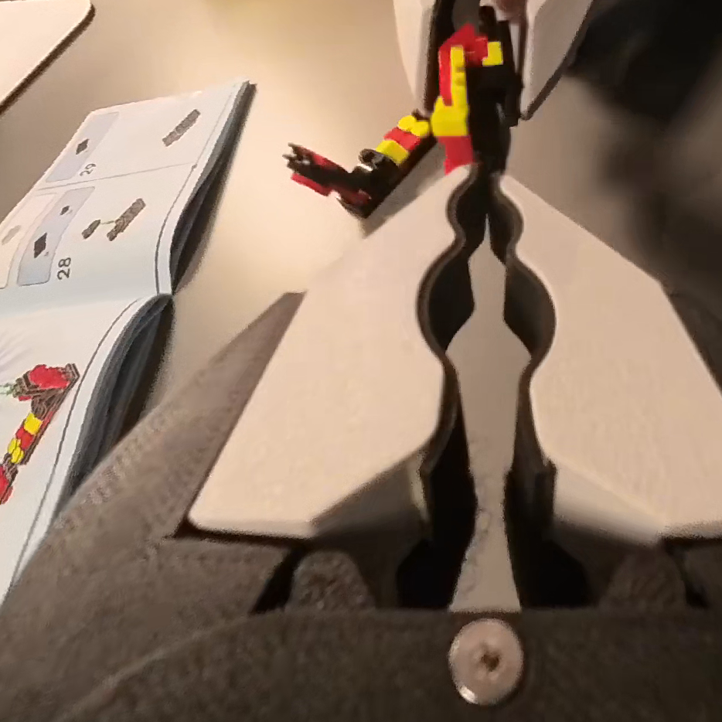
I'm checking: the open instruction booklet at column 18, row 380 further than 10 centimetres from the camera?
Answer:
Yep.
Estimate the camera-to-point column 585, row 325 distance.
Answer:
8.6 centimetres.
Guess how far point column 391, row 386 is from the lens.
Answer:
8.3 centimetres.
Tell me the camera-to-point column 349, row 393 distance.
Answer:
8.3 centimetres.
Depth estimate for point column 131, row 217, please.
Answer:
29.6 centimetres.
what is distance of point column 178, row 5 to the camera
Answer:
40.4 centimetres.
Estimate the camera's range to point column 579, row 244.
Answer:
9.9 centimetres.
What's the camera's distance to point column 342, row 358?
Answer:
8.8 centimetres.
